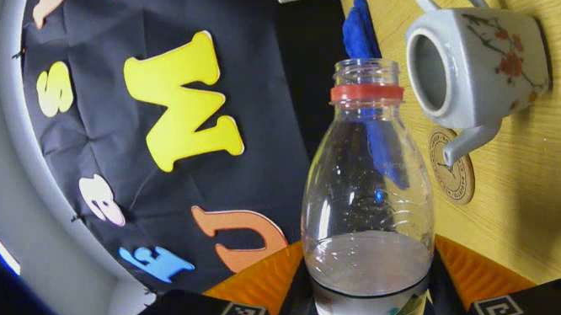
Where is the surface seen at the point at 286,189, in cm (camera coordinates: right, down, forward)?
(1.3, 8.8, 66.3)

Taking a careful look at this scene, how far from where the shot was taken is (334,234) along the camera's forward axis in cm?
9.6

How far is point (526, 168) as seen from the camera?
114mm

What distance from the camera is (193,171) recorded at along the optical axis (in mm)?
716

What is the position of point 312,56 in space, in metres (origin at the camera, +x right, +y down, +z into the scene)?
(0.061, -0.249, 0.548)

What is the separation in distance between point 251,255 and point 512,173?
78.5cm

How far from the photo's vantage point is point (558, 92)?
0.235 ft

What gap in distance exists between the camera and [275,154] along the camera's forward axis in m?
0.636

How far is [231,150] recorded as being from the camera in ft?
2.161

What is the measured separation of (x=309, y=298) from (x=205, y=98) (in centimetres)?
59.2

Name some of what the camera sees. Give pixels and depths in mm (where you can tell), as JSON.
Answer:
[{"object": "white flowered teapot", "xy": [475, 66], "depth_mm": 70}, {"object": "round coaster", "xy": [454, 175]}]

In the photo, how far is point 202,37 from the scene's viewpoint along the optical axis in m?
0.572

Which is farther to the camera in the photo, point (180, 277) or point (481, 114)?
point (180, 277)

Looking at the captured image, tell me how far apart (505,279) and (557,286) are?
2.3 centimetres

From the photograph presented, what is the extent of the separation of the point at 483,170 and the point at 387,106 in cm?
14.4

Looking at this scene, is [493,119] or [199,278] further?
[199,278]

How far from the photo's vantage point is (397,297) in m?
0.089

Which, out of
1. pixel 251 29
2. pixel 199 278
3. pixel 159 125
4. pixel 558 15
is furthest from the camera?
pixel 199 278
